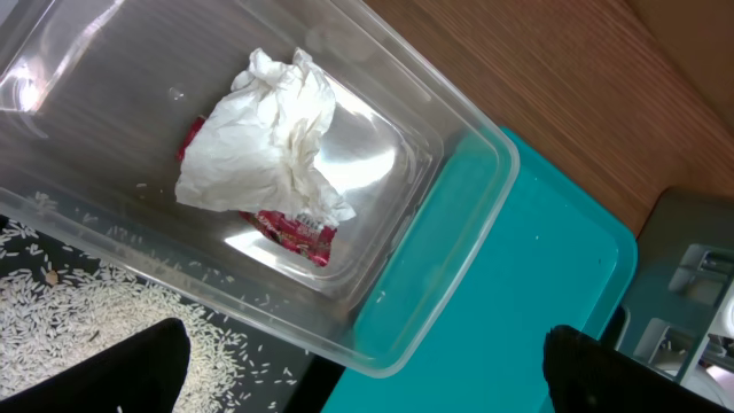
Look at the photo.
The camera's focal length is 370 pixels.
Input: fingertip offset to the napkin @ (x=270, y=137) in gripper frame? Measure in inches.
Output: left 2.7, up 0.1 and forward 7.2
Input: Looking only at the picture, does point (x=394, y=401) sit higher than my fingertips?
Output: no
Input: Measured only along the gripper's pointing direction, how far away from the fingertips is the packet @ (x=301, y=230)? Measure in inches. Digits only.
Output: 6.7
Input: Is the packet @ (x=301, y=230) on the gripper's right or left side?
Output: left
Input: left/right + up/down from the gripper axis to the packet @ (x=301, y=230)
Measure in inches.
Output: left 2.0 and down 2.6
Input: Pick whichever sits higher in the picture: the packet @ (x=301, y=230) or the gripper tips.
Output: the packet @ (x=301, y=230)
